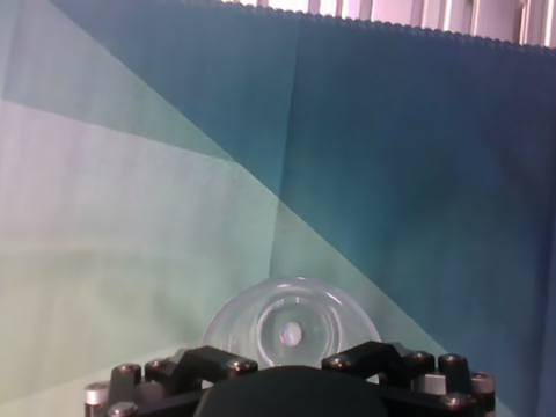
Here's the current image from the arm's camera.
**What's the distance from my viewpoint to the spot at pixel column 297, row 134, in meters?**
0.378m

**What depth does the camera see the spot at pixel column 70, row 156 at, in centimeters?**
37.9cm

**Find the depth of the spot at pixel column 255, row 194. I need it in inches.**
14.8in

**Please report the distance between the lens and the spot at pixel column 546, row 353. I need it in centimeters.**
36.3cm

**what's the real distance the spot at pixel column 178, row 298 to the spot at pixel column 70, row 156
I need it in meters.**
0.127m

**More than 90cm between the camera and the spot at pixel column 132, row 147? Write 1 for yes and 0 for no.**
0

